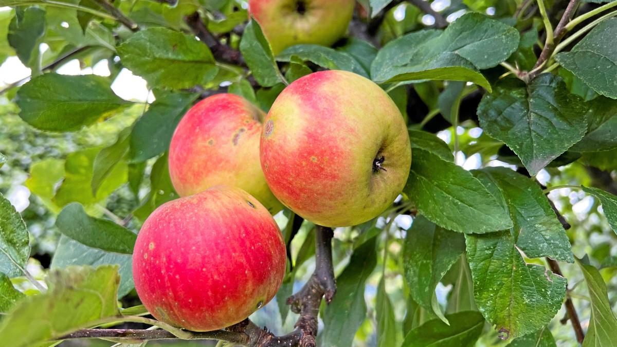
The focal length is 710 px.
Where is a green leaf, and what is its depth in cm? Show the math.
Pixel: (447, 51)
Edge pixels: (370, 67), (518, 37)
Apparent size = √((518 - 370)² + (67 - 37)²) = 151 px
Real size ≈ 7.8 cm
Depth = focal length × real size / apparent size = 710 × 7.8 / 151 = 36.7 cm
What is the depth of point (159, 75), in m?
0.409
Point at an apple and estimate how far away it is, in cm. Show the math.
Pixel: (335, 148)
Edge pixels: (305, 76), (364, 221)
Apparent size = √((364 - 305)² + (221 - 76)²) = 157 px
Real size ≈ 7.4 cm
Depth = focal length × real size / apparent size = 710 × 7.4 / 157 = 33.5 cm
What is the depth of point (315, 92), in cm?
33.5
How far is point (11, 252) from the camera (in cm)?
33.5
